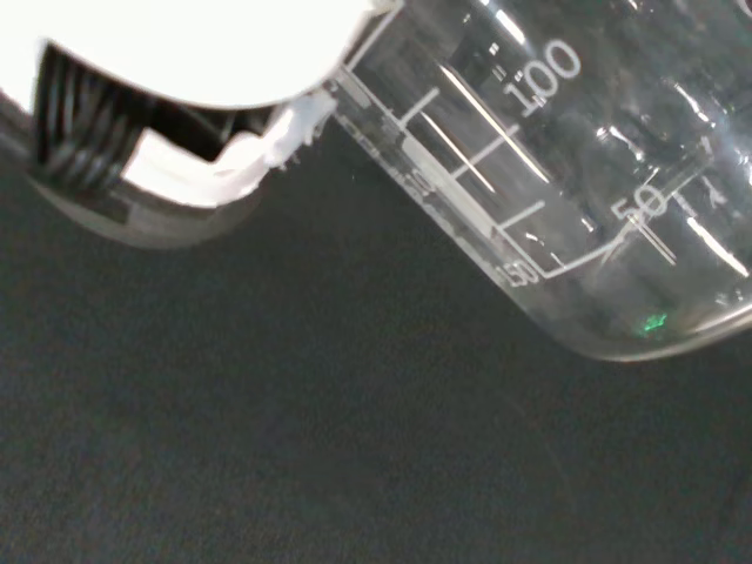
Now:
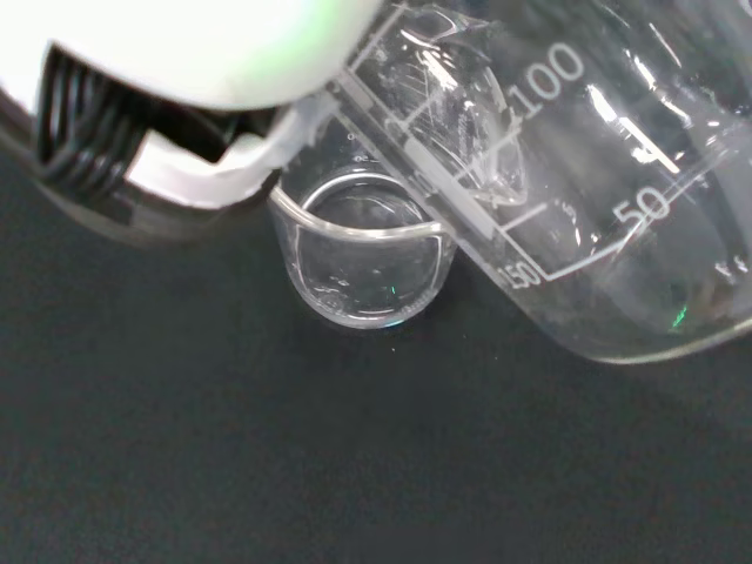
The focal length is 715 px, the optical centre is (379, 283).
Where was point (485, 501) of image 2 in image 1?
[329, 339]
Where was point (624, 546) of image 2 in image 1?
[460, 376]
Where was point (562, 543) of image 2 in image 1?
[403, 376]
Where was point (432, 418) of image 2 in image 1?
[274, 256]
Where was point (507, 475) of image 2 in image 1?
[352, 313]
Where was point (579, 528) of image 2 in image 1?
[420, 360]
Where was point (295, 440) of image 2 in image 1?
[113, 281]
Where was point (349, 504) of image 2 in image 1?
[181, 350]
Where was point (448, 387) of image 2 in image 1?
[291, 221]
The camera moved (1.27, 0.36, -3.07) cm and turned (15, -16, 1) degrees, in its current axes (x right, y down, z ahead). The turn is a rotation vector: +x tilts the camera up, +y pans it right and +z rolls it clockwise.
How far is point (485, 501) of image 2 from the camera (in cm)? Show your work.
Match in image 1: (329, 339)
Lens distortion: small
Corrected for the turn = (329, 339) rotated by (-15, 16, -1) degrees = (538, 540)
Shift in x = 538 - 485 = 53 px
Pixels from centre = 538 - 379 = 159 px
Depth = (focal length * move right - pixels from centre * move ahead) / shift = (715 * 1.27 - 159 * (-3.07)) / 53 = (908.05 - (-488.13)) / 53 = 1396.18 / 53 = 26.3 cm
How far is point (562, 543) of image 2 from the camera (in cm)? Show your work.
Match in image 1: (403, 376)
Lens distortion: small
Corrected for the turn = (403, 376) rotated by (-15, 16, -1) degrees = (625, 587)
Shift in x = 625 - 562 = 63 px
Pixels from centre = 625 - 379 = 246 px
Depth = (focal length * move right - pixels from centre * move ahead) / shift = (715 * 1.27 - 246 * (-3.07)) / 63 = (908.05 - (-755.22)) / 63 = 1663.27 / 63 = 26.4 cm
